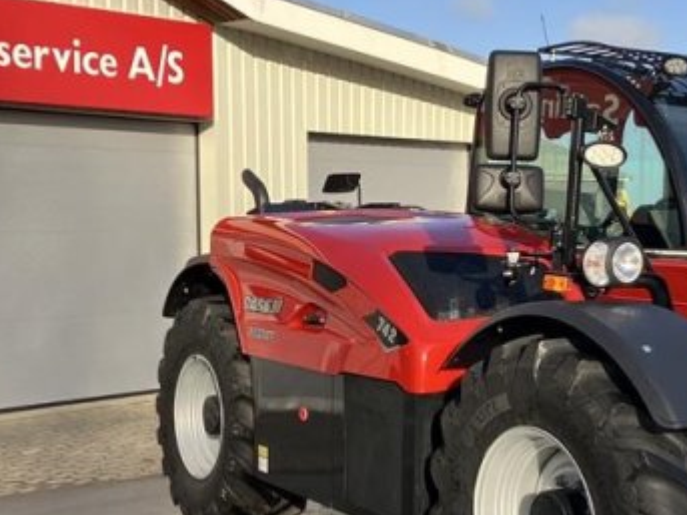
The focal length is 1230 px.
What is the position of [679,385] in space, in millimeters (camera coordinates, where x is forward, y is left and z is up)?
(3592, -996, -378)

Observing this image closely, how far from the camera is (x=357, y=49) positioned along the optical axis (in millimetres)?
12730

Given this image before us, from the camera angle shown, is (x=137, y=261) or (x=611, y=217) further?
(x=137, y=261)

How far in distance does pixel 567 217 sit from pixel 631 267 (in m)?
0.56

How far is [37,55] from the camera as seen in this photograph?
34.7ft

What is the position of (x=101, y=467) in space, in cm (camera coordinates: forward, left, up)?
(877, 172, -150)

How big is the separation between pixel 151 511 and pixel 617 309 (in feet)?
13.7

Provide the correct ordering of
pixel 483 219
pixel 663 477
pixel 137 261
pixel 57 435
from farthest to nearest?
pixel 137 261, pixel 57 435, pixel 483 219, pixel 663 477

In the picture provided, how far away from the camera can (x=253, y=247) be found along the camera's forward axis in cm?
627

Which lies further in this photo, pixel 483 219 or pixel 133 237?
pixel 133 237

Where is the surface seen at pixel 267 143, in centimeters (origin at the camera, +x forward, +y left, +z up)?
(1250, 75, 113)

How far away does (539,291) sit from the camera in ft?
16.4

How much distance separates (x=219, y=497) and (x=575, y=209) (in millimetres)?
2786

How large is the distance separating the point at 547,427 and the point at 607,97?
1760mm

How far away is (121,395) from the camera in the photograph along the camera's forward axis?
11.7 metres

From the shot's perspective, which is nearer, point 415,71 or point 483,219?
point 483,219

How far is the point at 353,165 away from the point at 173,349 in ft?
22.3

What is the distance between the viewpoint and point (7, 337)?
423 inches

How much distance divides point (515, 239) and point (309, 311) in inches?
38.9

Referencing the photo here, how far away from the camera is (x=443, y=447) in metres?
4.39

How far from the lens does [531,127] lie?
13.9 ft

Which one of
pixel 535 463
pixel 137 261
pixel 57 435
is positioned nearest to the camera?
pixel 535 463

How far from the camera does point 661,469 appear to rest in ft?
11.6
